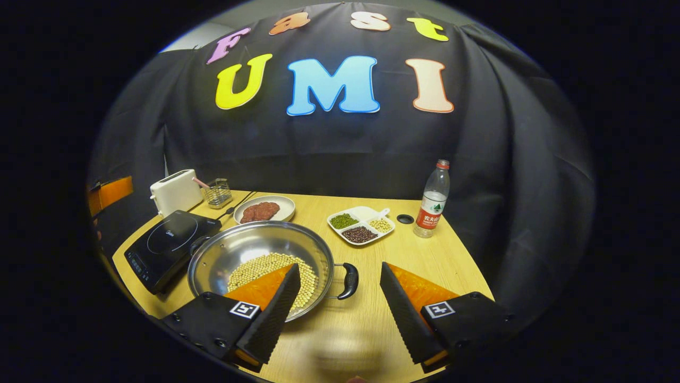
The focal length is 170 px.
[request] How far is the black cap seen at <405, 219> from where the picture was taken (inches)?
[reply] 20.5
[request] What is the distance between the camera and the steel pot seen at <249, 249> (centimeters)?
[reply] 32.7
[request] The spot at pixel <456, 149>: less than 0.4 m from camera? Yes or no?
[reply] No.
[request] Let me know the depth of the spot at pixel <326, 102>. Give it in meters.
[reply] 0.555
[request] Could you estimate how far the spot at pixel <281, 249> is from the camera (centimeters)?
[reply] 34.8
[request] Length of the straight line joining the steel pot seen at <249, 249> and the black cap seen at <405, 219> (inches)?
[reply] 18.1
